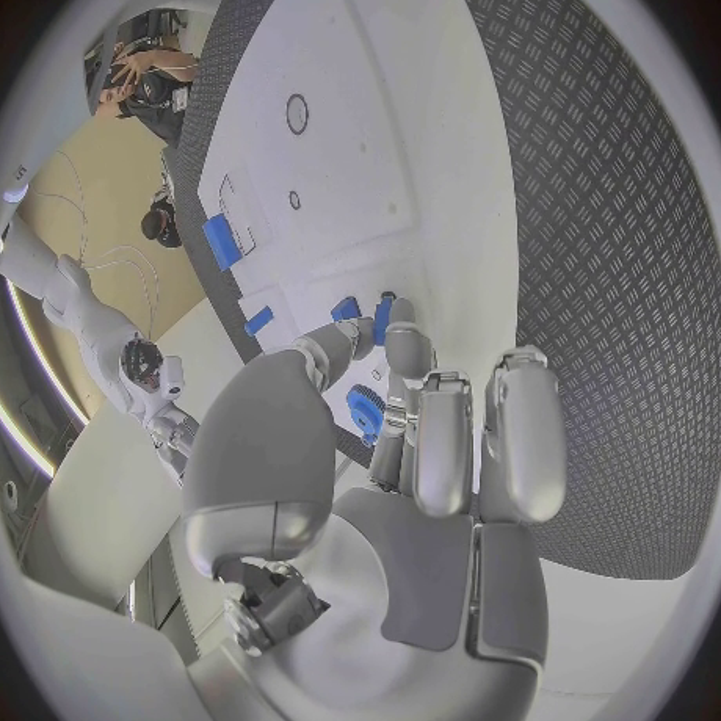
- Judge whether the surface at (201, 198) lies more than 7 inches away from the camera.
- yes
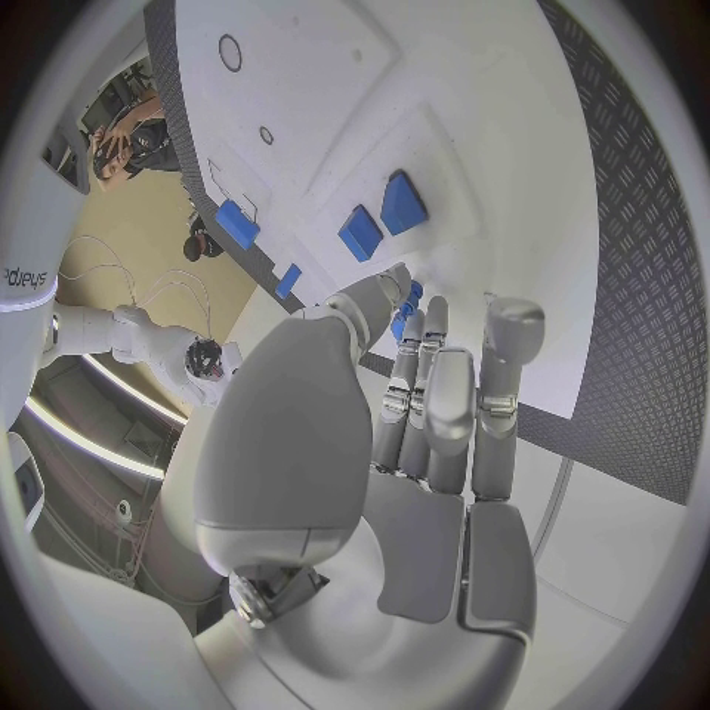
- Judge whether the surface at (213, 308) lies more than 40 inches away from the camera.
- yes
